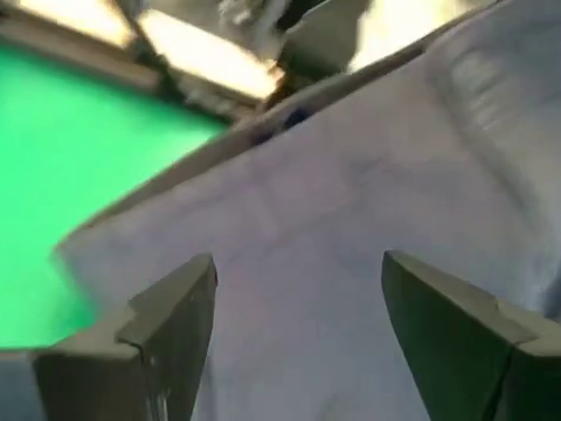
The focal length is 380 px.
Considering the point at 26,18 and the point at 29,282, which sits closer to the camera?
the point at 29,282

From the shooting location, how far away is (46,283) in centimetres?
28.1

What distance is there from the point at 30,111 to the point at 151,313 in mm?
386

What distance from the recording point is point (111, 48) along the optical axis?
438mm

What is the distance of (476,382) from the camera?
6.9 centimetres

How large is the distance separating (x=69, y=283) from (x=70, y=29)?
308 mm

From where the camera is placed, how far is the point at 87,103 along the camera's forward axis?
398 millimetres

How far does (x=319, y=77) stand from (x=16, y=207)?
326 millimetres

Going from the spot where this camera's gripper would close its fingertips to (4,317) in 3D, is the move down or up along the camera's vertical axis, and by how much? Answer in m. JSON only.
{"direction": "down", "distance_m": 0.058}

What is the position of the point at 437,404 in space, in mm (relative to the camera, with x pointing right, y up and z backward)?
(33, -41, -81)

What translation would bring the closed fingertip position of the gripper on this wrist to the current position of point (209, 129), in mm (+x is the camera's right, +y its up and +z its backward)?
(-93, 119, -354)

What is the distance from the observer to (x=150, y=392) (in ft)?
0.191

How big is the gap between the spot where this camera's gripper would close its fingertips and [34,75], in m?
0.417

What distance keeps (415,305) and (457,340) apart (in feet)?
0.050

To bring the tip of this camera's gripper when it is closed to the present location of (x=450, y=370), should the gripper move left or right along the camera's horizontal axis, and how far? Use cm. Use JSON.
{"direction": "right", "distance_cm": 2.9}

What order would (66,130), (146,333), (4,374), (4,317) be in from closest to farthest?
(4,374) < (146,333) < (4,317) < (66,130)

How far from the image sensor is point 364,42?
1.356ft

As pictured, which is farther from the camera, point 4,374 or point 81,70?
point 81,70

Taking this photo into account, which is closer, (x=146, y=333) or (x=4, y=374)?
(x=4, y=374)

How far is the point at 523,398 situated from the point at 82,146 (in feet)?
1.297

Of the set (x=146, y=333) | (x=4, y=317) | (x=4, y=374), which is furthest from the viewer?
(x=4, y=317)

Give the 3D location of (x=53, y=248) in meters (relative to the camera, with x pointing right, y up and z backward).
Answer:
(-0.186, -0.031, -0.299)

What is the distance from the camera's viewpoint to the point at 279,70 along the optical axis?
46.9 cm

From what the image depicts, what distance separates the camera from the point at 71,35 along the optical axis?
0.423 meters

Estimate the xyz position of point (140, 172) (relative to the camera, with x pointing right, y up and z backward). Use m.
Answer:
(-0.143, 0.039, -0.379)

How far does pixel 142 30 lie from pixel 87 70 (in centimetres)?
8.4

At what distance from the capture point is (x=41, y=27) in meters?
0.410
